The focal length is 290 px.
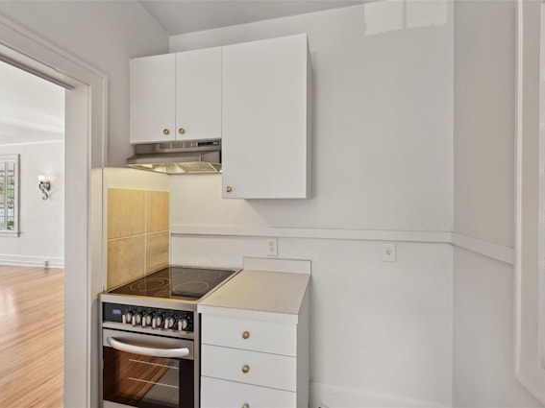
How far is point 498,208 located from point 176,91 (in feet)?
5.58

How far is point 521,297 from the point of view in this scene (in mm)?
915

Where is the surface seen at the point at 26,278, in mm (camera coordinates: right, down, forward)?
(-4113, 1255, 4805)

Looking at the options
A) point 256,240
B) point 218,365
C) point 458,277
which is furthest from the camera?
point 256,240

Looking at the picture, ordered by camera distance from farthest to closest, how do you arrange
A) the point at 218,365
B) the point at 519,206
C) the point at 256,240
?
the point at 256,240 → the point at 218,365 → the point at 519,206

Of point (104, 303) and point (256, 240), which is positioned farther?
point (256, 240)

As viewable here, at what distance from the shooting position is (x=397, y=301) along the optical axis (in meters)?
1.73

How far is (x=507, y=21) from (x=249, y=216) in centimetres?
158

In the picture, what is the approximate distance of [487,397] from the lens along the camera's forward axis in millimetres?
1214

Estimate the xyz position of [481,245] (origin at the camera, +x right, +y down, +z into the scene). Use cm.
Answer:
(93, 18, 126)

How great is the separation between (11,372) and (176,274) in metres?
1.63

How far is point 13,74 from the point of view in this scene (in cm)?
278

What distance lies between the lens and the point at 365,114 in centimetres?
177

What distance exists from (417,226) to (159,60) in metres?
1.82

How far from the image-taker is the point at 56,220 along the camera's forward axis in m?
5.51

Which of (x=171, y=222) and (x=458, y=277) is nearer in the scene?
(x=458, y=277)

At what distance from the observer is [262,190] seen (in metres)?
1.55

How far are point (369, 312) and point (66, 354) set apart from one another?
1690 millimetres

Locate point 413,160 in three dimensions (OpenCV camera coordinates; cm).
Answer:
(84, -26, 170)

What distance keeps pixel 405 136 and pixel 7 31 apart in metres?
1.91

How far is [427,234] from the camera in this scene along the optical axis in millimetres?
1656

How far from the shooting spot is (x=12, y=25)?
1.09m

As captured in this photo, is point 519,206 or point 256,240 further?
point 256,240
